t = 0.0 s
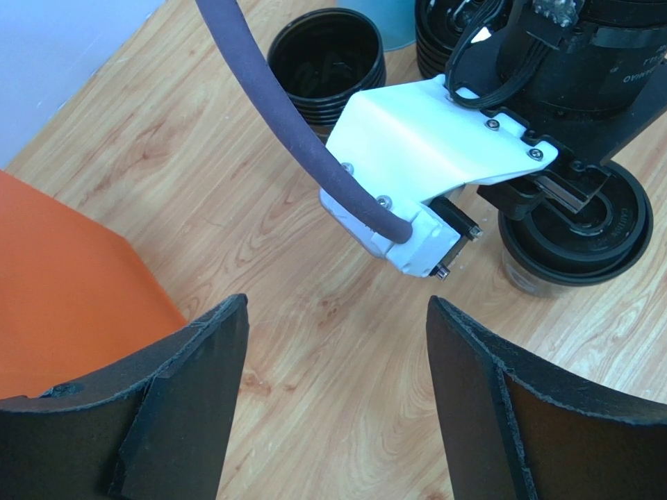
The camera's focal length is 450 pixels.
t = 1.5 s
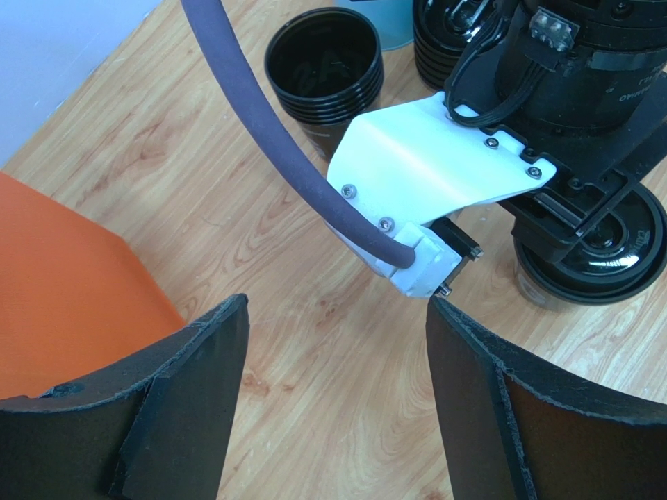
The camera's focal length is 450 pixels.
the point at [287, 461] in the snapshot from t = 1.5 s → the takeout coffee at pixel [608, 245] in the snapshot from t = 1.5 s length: 28.3cm
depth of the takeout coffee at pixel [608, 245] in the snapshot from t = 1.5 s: 26.4cm
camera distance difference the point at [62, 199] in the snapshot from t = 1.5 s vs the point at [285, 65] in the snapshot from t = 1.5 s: 13.2cm
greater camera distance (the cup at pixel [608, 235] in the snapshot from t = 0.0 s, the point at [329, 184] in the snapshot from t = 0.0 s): the cup at pixel [608, 235] in the snapshot from t = 0.0 s
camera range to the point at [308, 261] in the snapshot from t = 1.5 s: 41.8cm
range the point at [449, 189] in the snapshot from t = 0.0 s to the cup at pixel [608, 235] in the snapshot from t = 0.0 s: 17.0cm
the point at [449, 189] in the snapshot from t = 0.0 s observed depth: 14.7cm
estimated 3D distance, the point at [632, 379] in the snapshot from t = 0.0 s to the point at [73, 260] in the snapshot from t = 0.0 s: 41.4cm
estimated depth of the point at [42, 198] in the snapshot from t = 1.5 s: 35.2cm
